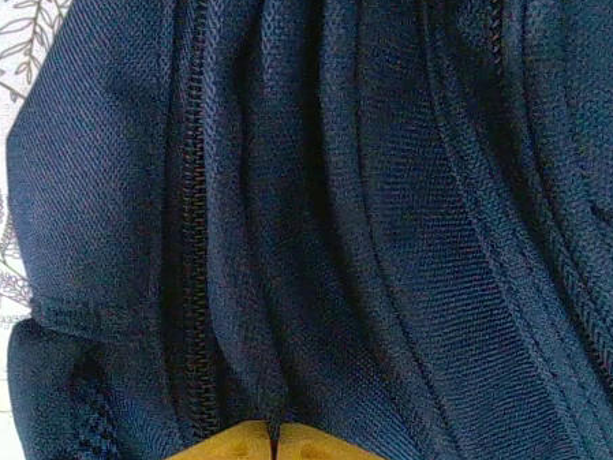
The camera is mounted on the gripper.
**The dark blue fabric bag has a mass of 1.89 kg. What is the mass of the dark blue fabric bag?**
1.89 kg

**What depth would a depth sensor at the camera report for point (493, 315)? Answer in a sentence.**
The depth of point (493, 315) is 13.0 cm.

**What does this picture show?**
A close-up of a dark blue fabric bag with zips and folds, lying on a pale leaf-patterned surface, with yellow gripper tips at the bottom.

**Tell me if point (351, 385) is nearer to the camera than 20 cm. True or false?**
true

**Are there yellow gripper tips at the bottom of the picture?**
Yes, two yellow tips are visible at the bottom edge.

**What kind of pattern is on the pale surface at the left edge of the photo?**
Line-drawn leaves

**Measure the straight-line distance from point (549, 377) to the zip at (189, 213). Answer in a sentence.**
As the crow flies, point (549, 377) to the zip at (189, 213) is 9.5 cm.

